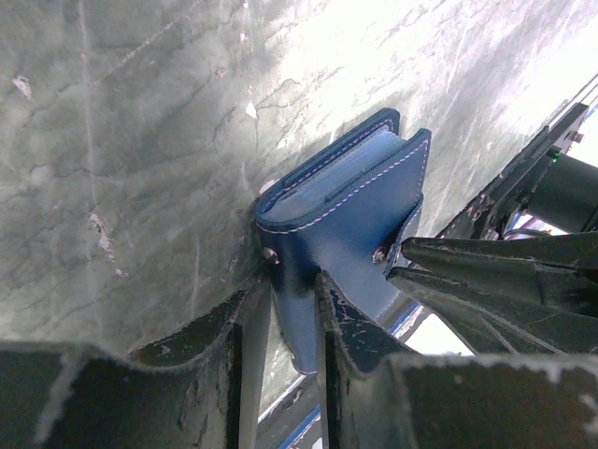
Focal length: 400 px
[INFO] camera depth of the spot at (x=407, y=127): 0.17 metres
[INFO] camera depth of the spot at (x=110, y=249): 0.10 metres
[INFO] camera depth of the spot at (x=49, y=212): 0.08 metres
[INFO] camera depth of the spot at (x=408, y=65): 0.15 metres
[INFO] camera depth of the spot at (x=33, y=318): 0.09 metres
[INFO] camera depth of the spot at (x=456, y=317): 0.16 metres
